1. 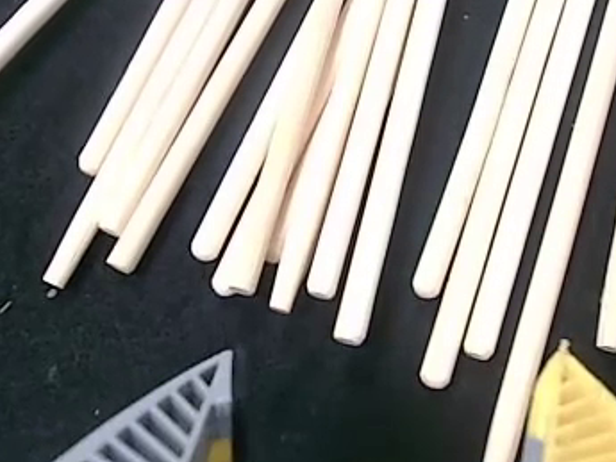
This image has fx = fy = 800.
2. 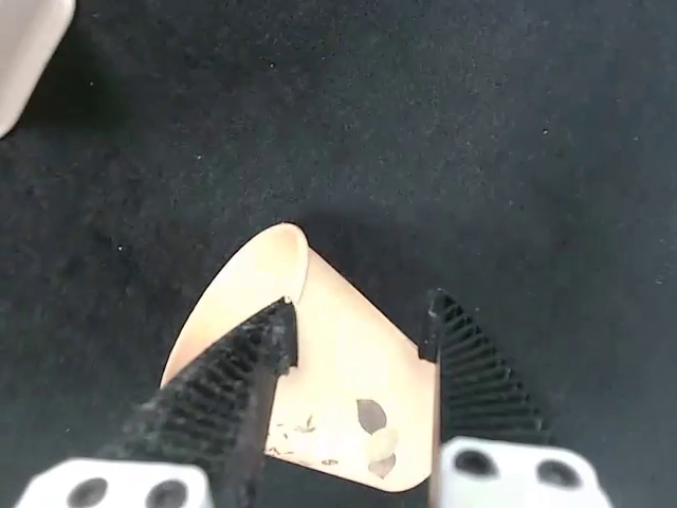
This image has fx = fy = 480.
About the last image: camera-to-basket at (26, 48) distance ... 153 millimeters.
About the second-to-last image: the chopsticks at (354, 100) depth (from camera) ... 181 millimeters.
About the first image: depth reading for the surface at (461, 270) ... 169 millimeters.
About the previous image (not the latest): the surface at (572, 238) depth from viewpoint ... 171 millimeters.
